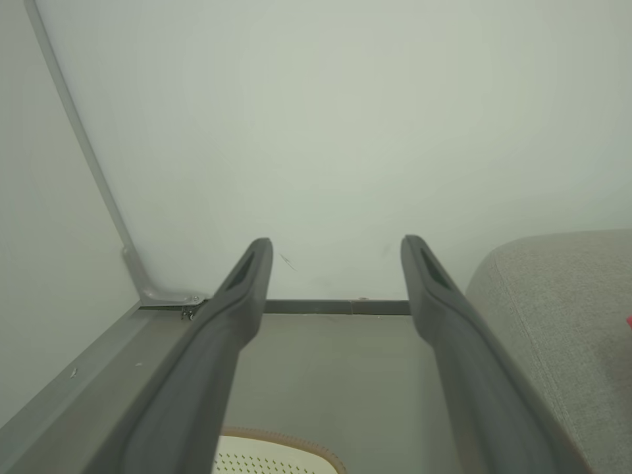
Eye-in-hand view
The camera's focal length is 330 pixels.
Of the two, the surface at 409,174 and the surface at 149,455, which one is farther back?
The surface at 409,174.
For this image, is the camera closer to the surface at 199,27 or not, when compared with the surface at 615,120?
Nope.
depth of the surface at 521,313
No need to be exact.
36 cm.
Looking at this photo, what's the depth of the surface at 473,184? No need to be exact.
72 cm.
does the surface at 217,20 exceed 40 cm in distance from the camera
Yep.
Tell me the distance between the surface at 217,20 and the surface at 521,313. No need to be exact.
79 cm.
